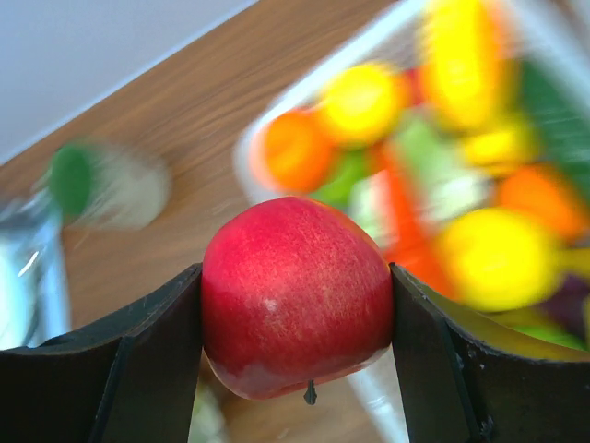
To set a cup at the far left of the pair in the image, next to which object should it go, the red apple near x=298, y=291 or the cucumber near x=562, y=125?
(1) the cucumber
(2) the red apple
(2) the red apple

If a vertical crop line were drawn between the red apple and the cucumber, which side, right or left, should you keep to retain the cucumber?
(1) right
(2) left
(1) right

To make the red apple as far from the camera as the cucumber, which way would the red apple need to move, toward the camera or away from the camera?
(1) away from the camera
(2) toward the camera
(1) away from the camera

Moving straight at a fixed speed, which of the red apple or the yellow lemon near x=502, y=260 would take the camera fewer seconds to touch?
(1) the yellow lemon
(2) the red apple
(2) the red apple

